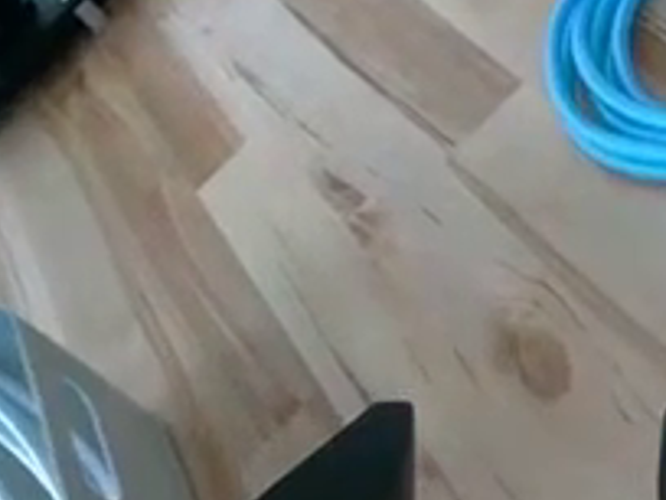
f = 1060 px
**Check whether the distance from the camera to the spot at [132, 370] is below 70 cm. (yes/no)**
Yes

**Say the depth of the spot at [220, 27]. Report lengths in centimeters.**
55.8 cm

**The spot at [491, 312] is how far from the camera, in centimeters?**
35.8 cm

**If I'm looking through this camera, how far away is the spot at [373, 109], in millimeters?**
451 mm

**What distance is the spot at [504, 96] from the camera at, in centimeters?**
40.9 cm

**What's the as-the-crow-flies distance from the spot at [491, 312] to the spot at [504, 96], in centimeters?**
9.6 cm

